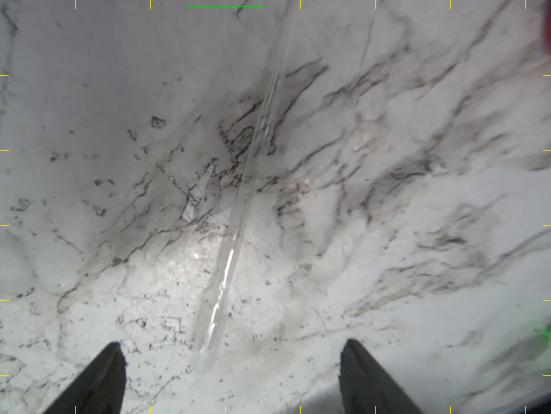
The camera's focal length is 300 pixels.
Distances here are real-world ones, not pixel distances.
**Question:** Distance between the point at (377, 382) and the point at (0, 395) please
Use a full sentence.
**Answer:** Between the point at (377, 382) and the point at (0, 395), the distance is 16.9 cm.

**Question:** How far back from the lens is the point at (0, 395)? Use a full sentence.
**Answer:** The z-distance from the camera to the point at (0, 395) is 12.6 cm.

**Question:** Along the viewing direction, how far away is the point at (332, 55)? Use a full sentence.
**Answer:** The point at (332, 55) lies at roughly 9.3 cm from the camera.

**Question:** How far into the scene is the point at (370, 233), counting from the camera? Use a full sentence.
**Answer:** The point at (370, 233) lies at roughly 12.6 cm from the camera.

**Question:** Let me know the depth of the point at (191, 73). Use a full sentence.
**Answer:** The camera is separated from the point at (191, 73) by 8.6 cm.

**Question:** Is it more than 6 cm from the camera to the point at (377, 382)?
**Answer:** yes

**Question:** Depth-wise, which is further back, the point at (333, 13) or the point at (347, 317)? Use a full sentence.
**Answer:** Measured from the camera, the farther of the point at (333, 13) and the point at (347, 317) is the point at (347, 317).

